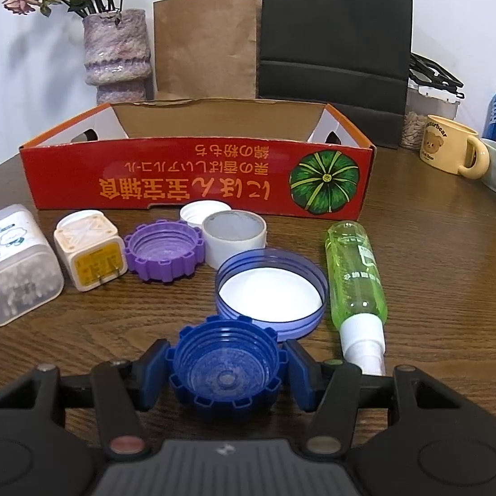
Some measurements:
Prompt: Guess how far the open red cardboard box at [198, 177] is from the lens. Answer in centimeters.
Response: Its depth is about 27.7 centimeters.

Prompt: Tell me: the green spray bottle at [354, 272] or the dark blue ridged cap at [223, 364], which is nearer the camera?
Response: Should be the dark blue ridged cap.

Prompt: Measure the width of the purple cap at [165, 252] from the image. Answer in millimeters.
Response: 52 millimeters or so.

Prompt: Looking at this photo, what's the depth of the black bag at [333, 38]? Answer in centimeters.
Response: Its depth is about 43.2 centimeters.

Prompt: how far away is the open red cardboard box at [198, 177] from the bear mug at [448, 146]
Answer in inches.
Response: Roughly 16.3 inches in a straight line.

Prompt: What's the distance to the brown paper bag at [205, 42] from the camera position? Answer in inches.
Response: Looks like 20.2 inches.

